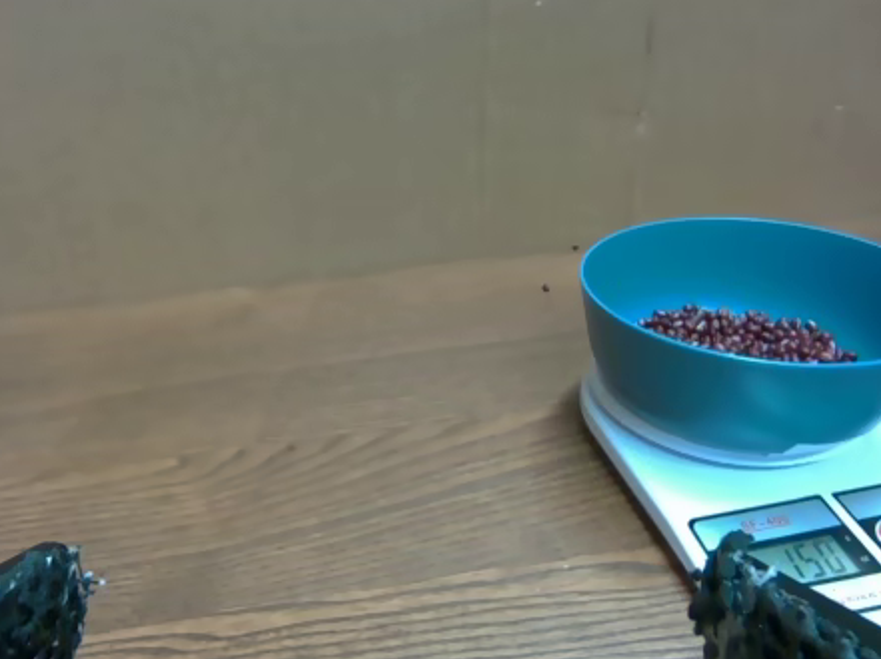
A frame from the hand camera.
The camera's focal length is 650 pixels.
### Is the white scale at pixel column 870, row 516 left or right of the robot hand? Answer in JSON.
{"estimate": "right"}

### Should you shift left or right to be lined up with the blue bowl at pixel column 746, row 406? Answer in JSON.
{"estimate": "right"}

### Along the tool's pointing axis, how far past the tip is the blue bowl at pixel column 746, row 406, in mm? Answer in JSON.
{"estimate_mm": 165}

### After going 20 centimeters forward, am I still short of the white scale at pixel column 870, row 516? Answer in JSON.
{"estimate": false}

